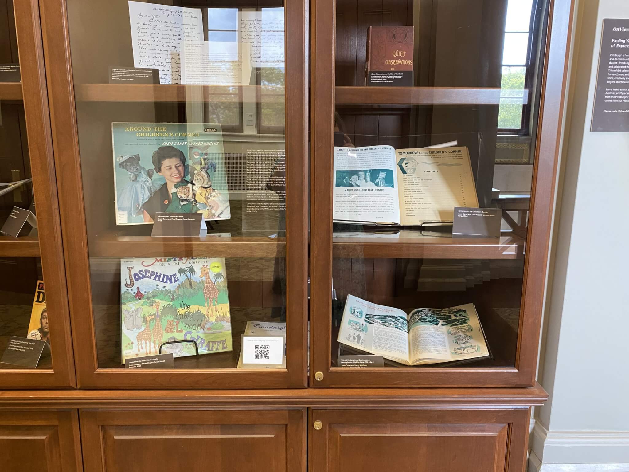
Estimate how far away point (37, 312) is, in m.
1.029
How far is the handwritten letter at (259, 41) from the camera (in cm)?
93.2
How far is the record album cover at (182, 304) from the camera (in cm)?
107.6
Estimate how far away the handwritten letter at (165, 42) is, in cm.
97.3
